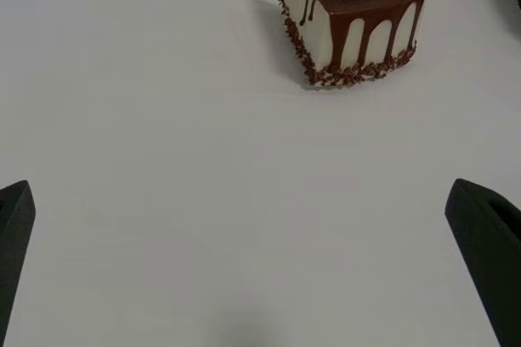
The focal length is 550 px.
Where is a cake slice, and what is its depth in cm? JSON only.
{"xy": [351, 25], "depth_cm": 28.0}
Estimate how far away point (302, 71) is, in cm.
32.0
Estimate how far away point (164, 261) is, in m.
0.221
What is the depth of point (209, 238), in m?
0.230
